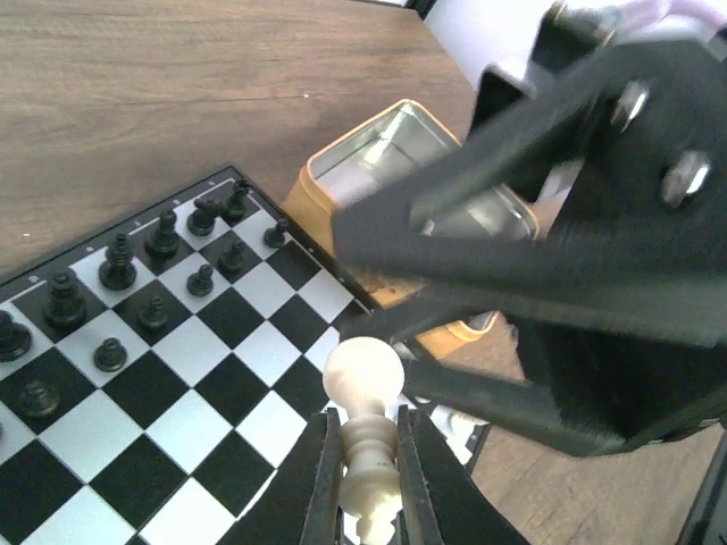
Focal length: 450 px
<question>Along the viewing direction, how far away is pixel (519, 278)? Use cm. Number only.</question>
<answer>7.7</answer>
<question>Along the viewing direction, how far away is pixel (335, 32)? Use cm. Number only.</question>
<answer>53.4</answer>
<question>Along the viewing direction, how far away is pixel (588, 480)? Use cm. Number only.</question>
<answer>37.8</answer>
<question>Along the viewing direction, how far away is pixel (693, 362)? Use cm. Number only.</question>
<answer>9.6</answer>
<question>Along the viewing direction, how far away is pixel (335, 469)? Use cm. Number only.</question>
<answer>6.8</answer>
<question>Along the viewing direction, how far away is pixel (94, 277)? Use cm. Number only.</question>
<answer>24.8</answer>
